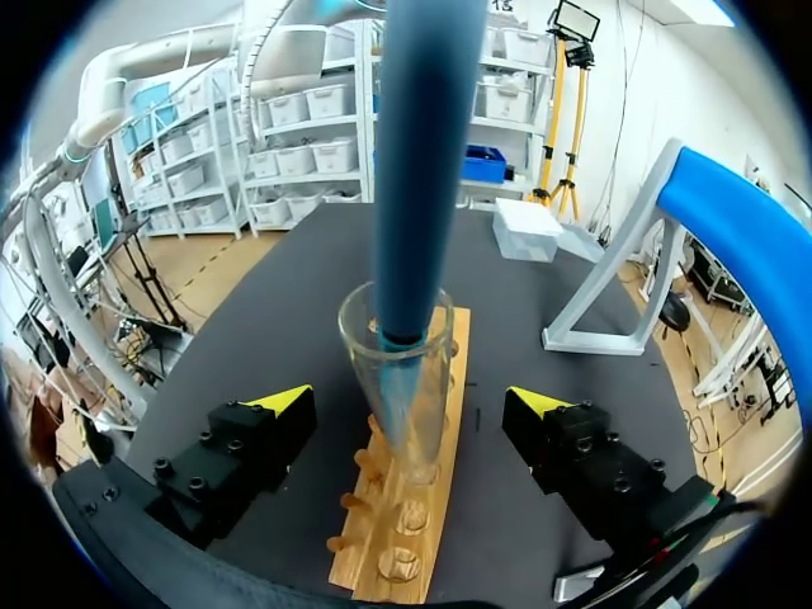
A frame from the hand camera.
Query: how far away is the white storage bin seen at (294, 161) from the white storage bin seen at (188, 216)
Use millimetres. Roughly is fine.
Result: 1728
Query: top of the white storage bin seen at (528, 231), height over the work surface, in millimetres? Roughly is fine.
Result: 68
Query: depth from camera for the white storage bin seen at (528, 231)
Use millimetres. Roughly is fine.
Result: 403
